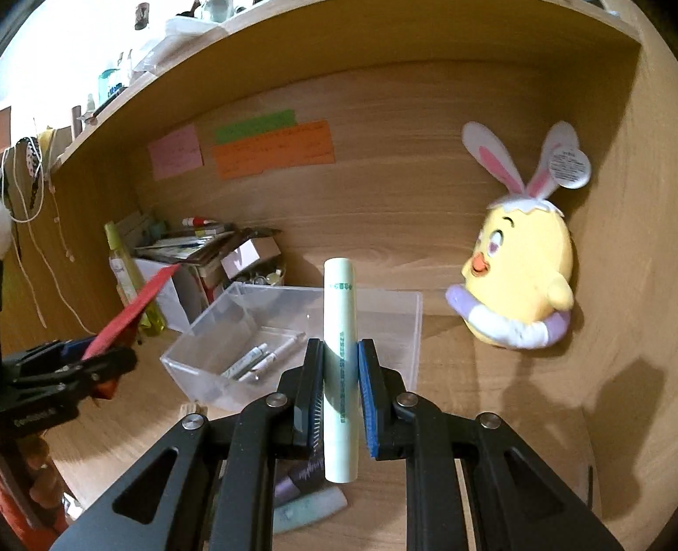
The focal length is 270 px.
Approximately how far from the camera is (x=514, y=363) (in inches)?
10.43

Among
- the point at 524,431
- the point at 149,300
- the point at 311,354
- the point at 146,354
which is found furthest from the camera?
the point at 146,354

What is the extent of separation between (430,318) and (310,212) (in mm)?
243

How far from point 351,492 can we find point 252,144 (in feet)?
1.531

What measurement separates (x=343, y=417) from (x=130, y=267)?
1.428 ft

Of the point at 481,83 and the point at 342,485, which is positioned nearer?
the point at 342,485

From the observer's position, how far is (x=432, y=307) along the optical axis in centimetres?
38.9

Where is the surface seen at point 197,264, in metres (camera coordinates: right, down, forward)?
(-0.219, -0.018, 0.378)

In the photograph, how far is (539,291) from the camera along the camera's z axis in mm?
213

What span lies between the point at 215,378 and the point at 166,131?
467mm

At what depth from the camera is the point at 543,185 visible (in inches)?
8.92

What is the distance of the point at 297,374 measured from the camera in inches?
3.85

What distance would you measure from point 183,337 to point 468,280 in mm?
344

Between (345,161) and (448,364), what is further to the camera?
(345,161)

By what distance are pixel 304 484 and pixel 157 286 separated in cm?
20.0

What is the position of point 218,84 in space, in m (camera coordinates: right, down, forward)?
(-0.161, -0.257, 0.270)

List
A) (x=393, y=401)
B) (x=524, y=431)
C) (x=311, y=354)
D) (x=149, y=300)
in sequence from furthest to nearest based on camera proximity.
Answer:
(x=524, y=431), (x=149, y=300), (x=311, y=354), (x=393, y=401)

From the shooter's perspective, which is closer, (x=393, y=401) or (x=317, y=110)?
(x=393, y=401)

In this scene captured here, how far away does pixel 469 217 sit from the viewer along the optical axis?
1.165 ft

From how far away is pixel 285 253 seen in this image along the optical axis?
464 millimetres

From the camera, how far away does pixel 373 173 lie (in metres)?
0.363

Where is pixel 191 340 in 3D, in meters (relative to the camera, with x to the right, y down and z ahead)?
(-0.176, 0.076, 0.282)

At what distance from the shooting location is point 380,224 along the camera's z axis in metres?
0.398
